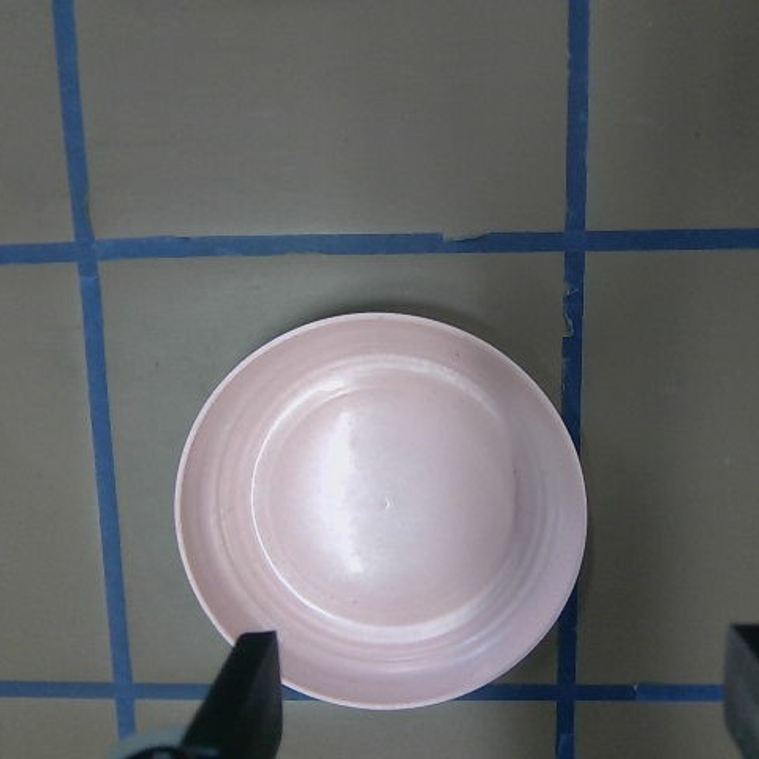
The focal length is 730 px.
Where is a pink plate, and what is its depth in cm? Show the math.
Location: (381, 505)
Edges: (218, 386), (544, 631)
Apparent size = sqrt((544 - 218)^2 + (631 - 386)^2) = 408 px
True size: about 20.2 cm
Distance = focal length * true size / apparent size = 730 * 20.2 / 408 = 36.1 cm
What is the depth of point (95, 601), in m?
0.40
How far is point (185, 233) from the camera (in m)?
0.36
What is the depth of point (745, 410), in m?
0.37
